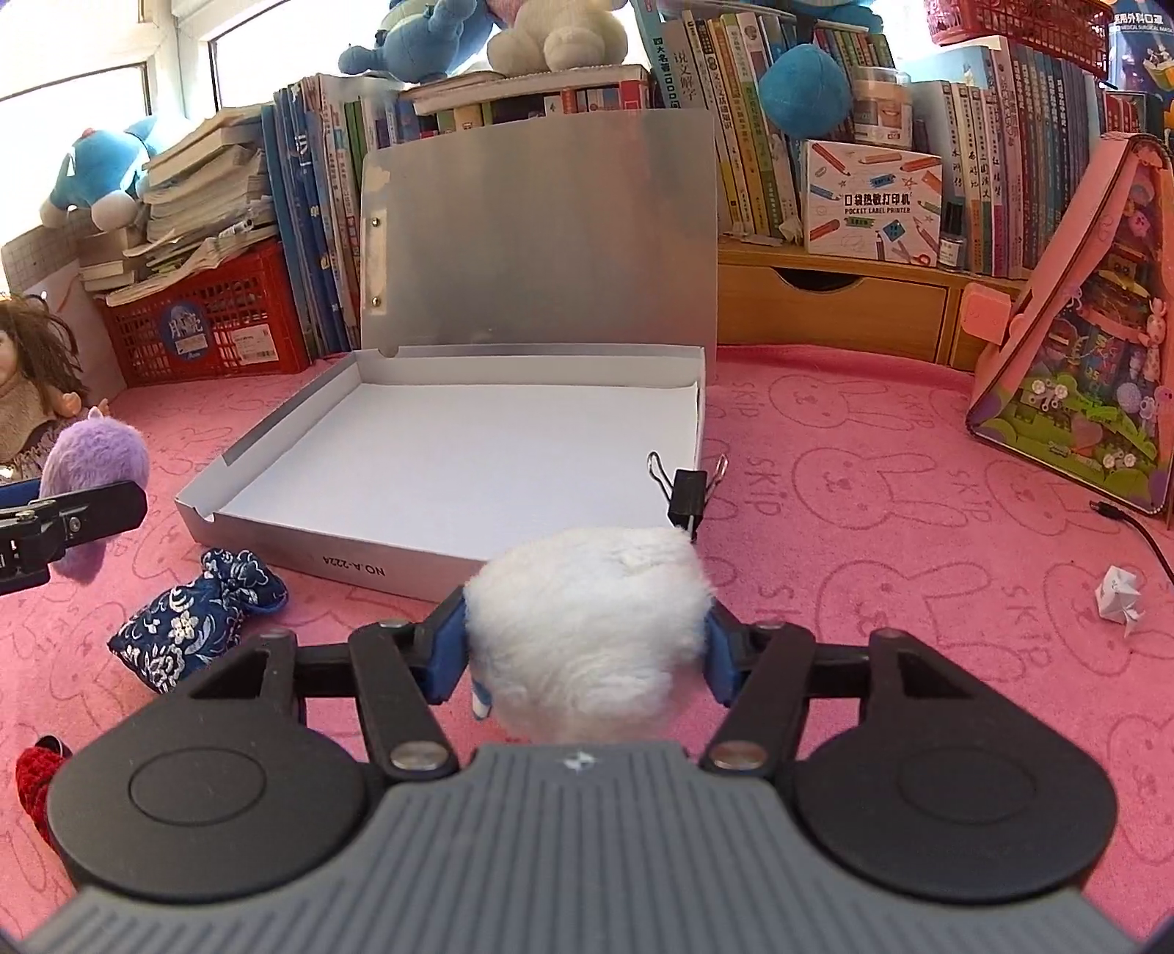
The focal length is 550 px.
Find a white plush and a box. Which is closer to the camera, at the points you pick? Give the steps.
White plush: at (585, 624), depth ≈ 11.1 cm
Box: at (874, 200), depth ≈ 34.9 cm
Compare the depths: 11.1 < 34.9
Closer: white plush
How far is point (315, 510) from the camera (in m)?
0.303
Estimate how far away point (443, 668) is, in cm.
10.0
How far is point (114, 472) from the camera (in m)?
0.151
